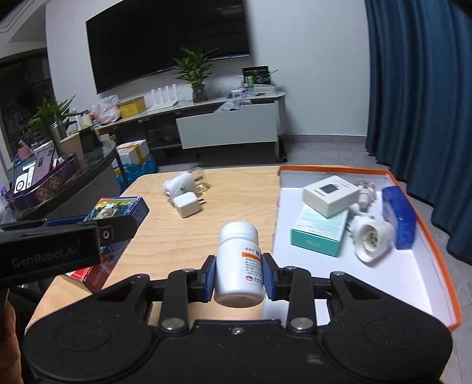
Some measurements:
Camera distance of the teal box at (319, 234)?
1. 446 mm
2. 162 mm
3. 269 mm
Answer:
3.
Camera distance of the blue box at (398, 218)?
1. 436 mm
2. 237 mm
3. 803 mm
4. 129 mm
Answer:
2.
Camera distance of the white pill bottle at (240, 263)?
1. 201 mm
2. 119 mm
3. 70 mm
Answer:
2.
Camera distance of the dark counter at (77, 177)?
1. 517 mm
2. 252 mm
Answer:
1.
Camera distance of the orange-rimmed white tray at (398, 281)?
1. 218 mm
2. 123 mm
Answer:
1.
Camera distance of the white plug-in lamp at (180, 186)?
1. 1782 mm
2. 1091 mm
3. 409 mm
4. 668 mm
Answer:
3.
